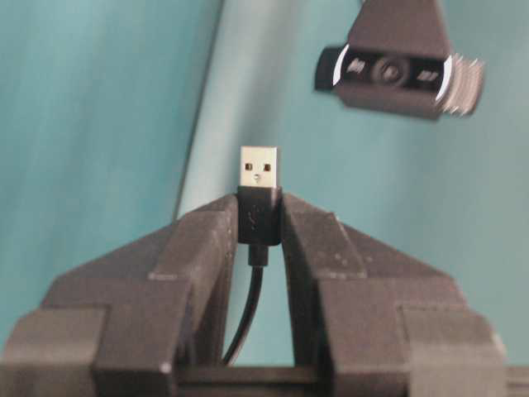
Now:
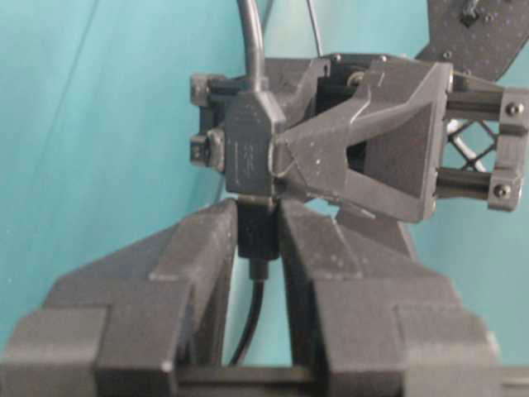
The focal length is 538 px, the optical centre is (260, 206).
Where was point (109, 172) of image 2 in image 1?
out of view
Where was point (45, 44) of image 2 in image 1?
out of view
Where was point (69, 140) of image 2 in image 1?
out of view
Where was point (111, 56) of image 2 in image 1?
out of view
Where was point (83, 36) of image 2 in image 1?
out of view
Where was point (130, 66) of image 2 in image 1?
out of view
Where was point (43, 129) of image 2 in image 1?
out of view
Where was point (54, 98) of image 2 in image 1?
out of view
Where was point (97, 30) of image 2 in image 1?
out of view
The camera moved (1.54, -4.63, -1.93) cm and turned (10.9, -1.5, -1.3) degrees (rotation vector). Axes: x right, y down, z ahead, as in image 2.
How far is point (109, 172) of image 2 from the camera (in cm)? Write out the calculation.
Match in image 1: out of view, so can't triangulate
Depth ~ 35.6 cm
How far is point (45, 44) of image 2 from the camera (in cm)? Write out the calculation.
Match in image 1: out of view, so can't triangulate
Depth ~ 28.3 cm
